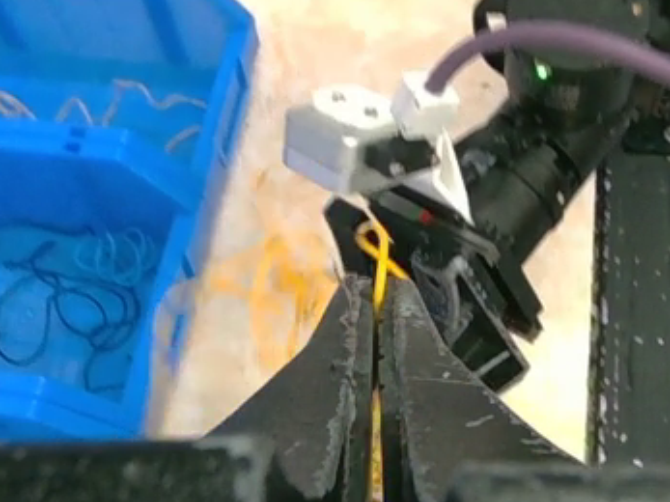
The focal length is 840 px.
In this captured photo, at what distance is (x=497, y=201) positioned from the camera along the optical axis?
0.372m

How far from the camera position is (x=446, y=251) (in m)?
0.340

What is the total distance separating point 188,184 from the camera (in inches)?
21.08

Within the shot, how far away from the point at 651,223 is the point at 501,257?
255 mm

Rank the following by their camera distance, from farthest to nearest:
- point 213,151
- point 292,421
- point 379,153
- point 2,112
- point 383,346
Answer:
point 2,112 > point 213,151 > point 379,153 > point 383,346 > point 292,421

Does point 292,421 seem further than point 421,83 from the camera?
No

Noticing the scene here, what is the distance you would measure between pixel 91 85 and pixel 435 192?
406 millimetres

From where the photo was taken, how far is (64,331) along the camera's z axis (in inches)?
22.39

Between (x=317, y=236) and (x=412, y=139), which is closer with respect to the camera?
(x=412, y=139)

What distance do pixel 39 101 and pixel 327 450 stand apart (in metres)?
0.637

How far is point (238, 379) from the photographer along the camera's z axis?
548 millimetres

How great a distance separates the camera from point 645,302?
541 mm

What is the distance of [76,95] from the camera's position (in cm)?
65.3

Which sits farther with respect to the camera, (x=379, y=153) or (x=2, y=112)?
(x=2, y=112)

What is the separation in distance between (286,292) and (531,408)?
17.7 cm

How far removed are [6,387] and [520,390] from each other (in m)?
0.298

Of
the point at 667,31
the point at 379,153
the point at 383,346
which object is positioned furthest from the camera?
the point at 667,31

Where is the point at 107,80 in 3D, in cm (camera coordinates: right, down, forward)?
(-17.9, -13.5, 65.8)

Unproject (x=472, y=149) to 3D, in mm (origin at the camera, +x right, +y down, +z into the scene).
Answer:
(64, -48, 385)

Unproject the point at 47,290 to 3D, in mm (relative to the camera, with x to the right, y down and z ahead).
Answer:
(-195, 26, 581)

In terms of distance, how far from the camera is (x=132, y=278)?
1.890 ft

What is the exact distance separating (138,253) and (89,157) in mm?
103

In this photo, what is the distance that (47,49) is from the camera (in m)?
0.661
